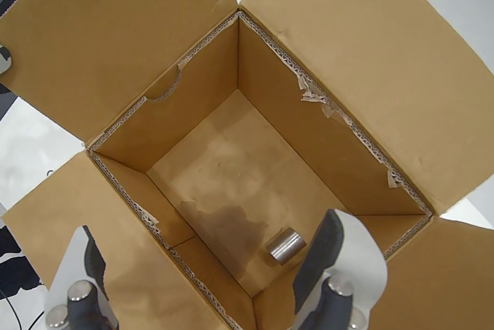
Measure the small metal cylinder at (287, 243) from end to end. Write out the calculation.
Physical size ≈ 5.2 cm
Edges: (273, 257), (298, 234)
Size in pixels = √((298 - 273)² + (257 - 234)²) = 34 px
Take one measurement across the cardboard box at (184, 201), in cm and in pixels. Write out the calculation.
Physical size ≈ 46.2 cm
Edges: (20, 201), (457, 201)
Size in pixels = 457 - 20 = 437 px
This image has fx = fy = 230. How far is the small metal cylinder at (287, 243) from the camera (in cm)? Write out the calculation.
Depth = focal length × physical size / size in pixels = 230 × 5.2 / 34 = 35.2 cm
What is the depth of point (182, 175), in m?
0.404
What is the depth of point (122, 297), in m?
0.238
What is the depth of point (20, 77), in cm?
18.2
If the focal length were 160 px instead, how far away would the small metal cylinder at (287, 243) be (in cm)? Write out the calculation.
Depth = focal length × physical size / size in pixels = 160 × 5.2 / 34 = 24.5 cm
